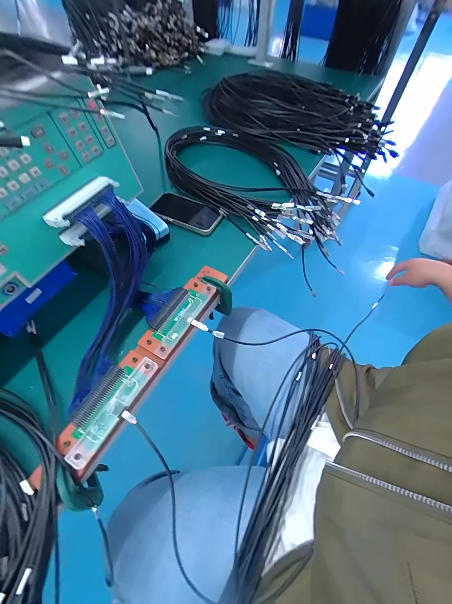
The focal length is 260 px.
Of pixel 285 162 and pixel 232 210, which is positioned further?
pixel 285 162

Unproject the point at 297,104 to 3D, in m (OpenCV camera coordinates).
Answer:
(0.199, -0.546, 0.732)

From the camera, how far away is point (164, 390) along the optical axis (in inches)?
36.68

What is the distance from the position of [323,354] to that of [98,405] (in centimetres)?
38.6

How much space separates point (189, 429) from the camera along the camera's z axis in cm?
91.2

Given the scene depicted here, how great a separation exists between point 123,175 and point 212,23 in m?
1.266

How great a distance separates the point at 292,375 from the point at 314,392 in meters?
0.047

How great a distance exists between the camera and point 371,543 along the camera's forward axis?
0.594 ft

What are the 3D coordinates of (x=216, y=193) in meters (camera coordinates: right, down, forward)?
(-0.020, -0.229, 0.559)

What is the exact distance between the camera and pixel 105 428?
318mm

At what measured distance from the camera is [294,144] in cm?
69.6

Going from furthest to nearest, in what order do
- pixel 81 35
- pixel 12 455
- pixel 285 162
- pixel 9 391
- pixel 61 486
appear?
pixel 81 35
pixel 285 162
pixel 9 391
pixel 12 455
pixel 61 486

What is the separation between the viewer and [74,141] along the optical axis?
346mm

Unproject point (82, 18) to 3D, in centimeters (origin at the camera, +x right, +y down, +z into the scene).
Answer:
(-48.0, -95.1, 88.6)

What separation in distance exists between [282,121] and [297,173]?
0.217 metres

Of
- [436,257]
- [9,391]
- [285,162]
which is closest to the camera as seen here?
[9,391]

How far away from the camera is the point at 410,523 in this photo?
0.561 feet

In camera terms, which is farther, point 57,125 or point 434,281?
point 434,281

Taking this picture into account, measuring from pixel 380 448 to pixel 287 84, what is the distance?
37.22 inches

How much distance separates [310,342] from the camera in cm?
52.4

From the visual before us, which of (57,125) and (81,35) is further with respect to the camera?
(81,35)

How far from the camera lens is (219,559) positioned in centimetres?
35.9

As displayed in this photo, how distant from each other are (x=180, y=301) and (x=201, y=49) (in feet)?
3.601
